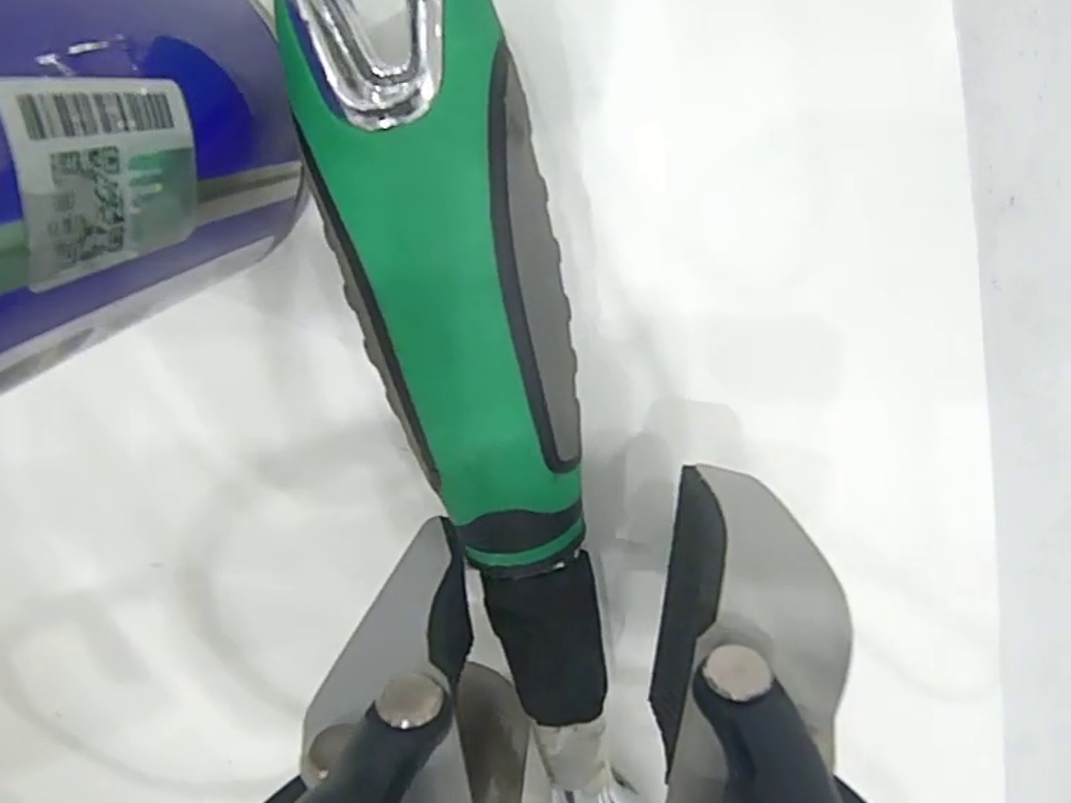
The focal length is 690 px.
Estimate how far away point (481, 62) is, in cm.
7.7
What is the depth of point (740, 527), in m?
0.10
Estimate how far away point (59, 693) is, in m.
0.17
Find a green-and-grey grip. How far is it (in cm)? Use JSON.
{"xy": [420, 149], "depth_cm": 7.9}
